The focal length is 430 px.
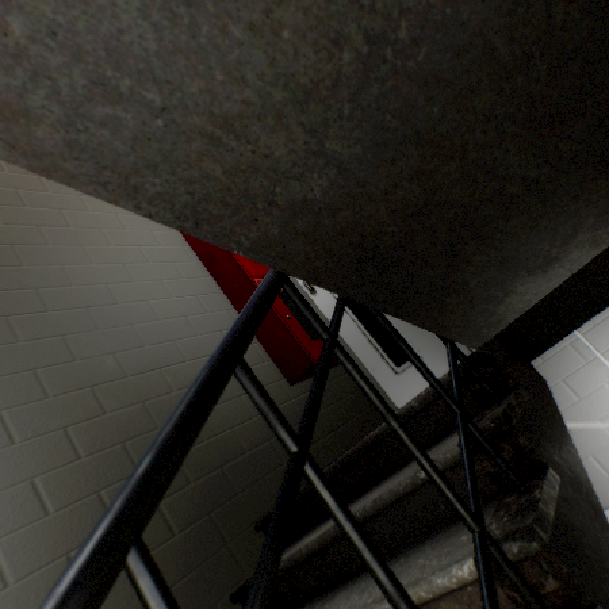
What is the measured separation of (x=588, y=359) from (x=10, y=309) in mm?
3438

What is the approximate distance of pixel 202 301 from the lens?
3.17 m

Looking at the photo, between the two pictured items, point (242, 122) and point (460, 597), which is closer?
point (242, 122)

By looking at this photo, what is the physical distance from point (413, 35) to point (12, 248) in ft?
8.40

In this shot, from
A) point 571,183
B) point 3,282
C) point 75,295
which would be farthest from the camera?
point 75,295

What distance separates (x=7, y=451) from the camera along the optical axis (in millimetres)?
1782

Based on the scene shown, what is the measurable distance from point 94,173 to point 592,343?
10.1ft

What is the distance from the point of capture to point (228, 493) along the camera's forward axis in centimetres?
222

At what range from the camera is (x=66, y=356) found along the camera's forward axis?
2.23m

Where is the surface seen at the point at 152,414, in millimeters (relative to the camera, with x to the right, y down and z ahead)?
(-796, 583, 2283)

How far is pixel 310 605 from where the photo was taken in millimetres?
1552

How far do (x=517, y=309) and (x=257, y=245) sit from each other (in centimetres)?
84

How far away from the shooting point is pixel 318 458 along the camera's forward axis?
9.09 ft

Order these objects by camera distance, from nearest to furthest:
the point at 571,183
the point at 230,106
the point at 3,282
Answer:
the point at 230,106, the point at 571,183, the point at 3,282

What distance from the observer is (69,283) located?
2.57m

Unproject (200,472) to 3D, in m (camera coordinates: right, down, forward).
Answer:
(-0.53, 0.87, 2.21)

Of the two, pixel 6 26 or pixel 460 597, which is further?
pixel 460 597

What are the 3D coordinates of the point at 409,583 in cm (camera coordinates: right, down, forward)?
(27, 71, 106)

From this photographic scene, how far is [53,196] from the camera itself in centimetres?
299

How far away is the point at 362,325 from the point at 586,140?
2.03 metres

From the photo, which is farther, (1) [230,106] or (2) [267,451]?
(2) [267,451]

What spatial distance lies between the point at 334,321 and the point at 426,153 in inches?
17.0

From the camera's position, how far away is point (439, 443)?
1527 mm
